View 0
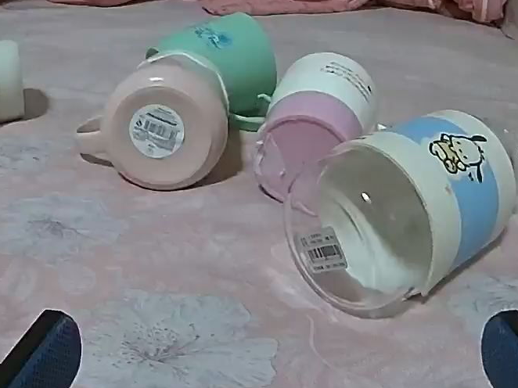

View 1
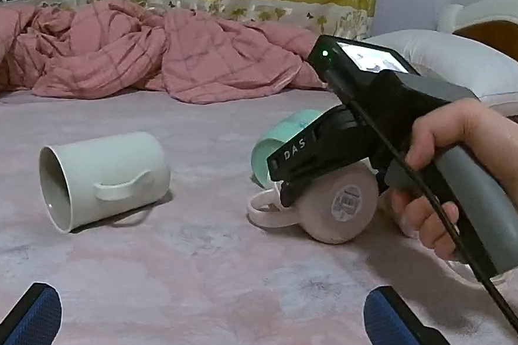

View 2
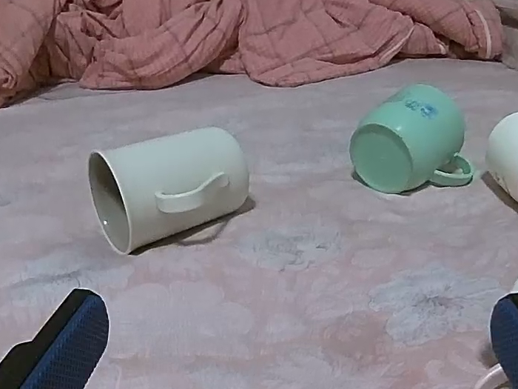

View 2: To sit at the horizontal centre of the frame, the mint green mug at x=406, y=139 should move left.
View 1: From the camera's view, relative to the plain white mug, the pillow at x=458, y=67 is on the right.
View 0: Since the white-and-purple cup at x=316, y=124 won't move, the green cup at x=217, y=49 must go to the right in the image to meet it.
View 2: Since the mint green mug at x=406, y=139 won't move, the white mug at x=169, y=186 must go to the right in the image to meet it.
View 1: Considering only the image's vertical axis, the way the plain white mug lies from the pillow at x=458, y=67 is down.
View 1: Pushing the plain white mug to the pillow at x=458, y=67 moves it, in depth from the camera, farther
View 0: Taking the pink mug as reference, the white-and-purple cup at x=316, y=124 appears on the right side in the photo.
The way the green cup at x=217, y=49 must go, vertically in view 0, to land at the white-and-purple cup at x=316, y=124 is down.
